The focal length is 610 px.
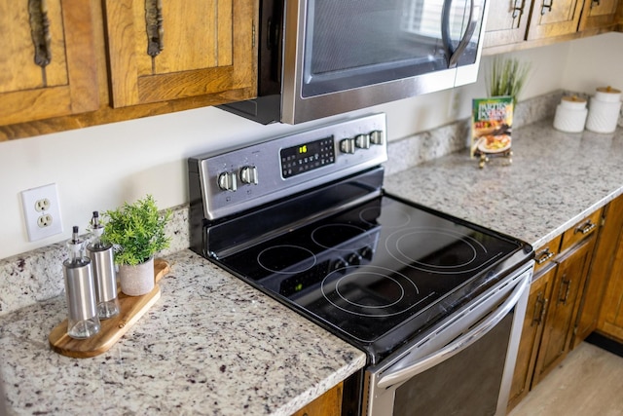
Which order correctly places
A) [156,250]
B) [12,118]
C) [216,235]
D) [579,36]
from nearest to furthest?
[12,118], [156,250], [216,235], [579,36]

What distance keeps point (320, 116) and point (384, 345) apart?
1.54ft

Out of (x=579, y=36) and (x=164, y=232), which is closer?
(x=164, y=232)

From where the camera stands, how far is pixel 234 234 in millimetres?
1521

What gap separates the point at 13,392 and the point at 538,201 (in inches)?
60.5

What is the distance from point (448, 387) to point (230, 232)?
65 centimetres

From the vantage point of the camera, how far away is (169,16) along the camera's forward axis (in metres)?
0.98

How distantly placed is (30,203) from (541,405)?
188 centimetres

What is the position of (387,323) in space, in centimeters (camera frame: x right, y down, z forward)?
(16, 24, 126)

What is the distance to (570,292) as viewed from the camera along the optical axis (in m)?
2.12

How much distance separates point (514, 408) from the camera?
2.15 metres

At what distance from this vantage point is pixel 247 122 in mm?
1563

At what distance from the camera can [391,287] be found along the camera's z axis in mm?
1409

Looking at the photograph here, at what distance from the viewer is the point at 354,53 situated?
1232mm

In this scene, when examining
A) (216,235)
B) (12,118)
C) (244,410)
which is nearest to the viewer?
(12,118)

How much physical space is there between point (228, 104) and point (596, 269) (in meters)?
1.62

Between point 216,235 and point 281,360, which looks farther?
point 216,235

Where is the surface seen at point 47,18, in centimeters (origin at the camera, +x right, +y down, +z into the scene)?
(-36, -26, 82)

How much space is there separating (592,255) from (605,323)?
1.48 ft

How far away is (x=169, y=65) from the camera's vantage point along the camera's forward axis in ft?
3.30

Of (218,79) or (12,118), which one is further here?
(218,79)

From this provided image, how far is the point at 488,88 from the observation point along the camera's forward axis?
7.71 feet

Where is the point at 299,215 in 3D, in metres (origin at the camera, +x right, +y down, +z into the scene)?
(-0.03, 0.02, 1.68)
